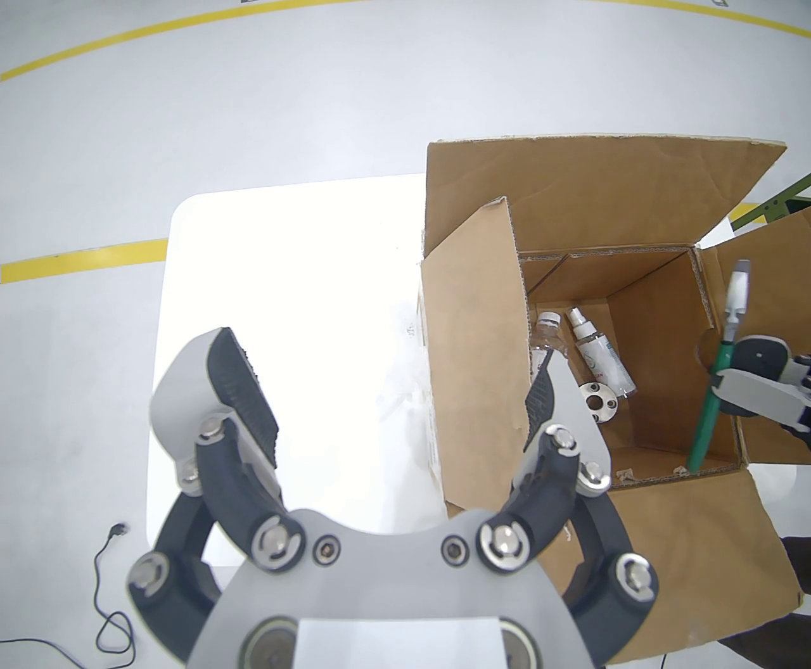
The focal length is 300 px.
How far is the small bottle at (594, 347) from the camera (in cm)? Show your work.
Actual size ~ 13.7 cm
Edges: (572, 309), (624, 397)
Size in pixels = sqrt((624 - 572)**2 + (397 - 309)**2) = 102 px
Depth = focal length * actual size / size in pixels = 300 * 13.7 / 102 = 40.3 cm
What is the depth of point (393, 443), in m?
0.435
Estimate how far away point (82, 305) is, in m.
1.141
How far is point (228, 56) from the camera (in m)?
1.400
